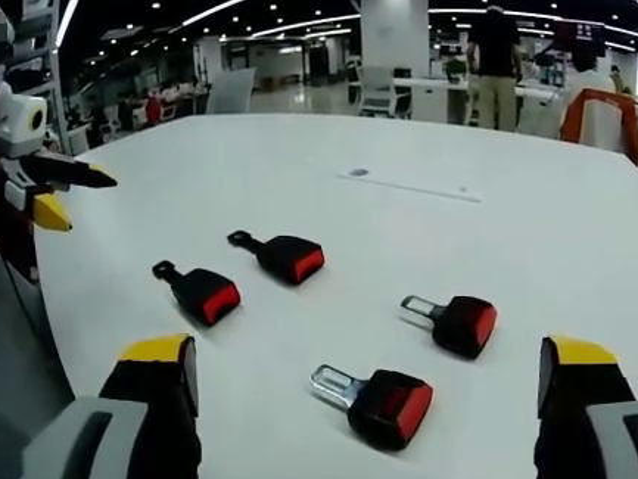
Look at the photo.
Find the depth of the surface at (332, 37). Measure in inches. Return JSON.
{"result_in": 213.5}

Is the surface at (541, 96) at a shallower depth than the surface at (268, 127)? Return JSON.
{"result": false}

i need the depth for the surface at (201, 19)
Measure in inches. Return JSON.
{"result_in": 200.5}

The surface at (201, 19) and the surface at (268, 127): distance in inches? Return JSON.
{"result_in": 244.1}

